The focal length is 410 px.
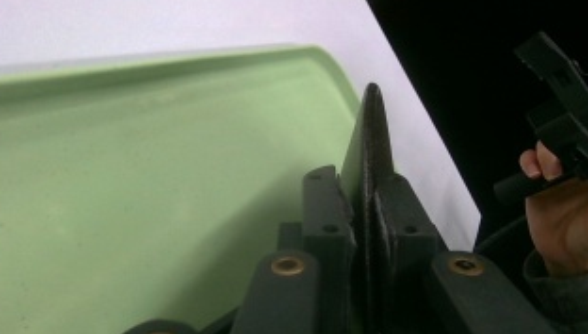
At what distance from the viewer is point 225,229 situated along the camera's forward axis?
0.19 m

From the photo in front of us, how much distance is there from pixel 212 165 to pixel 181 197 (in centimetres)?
2.6

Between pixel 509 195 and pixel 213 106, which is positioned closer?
pixel 213 106

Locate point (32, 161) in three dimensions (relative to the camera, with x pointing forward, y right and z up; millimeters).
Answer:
(135, -84, 2)

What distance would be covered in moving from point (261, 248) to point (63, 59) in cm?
11.6

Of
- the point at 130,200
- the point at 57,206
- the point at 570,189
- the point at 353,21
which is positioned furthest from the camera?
the point at 353,21

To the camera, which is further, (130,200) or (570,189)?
(570,189)

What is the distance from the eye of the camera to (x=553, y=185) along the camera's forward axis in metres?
0.34

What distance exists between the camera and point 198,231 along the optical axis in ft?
0.57

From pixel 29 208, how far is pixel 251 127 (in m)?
0.12

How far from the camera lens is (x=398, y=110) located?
0.45 meters

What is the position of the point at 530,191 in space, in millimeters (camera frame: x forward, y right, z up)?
(367, 218, -23)

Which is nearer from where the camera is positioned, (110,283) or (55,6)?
(110,283)

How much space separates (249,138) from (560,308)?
0.34 meters

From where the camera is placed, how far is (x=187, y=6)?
23.5 cm

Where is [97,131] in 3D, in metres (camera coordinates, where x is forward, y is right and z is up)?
(0.156, -0.073, 0.013)

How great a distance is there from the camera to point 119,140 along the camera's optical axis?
162mm

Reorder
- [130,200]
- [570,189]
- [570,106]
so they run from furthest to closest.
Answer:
[570,189]
[570,106]
[130,200]

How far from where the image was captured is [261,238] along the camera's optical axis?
7.99 inches

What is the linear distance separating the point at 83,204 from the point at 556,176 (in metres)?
0.36

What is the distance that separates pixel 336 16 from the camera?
41.2cm

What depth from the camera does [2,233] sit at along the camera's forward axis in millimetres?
121
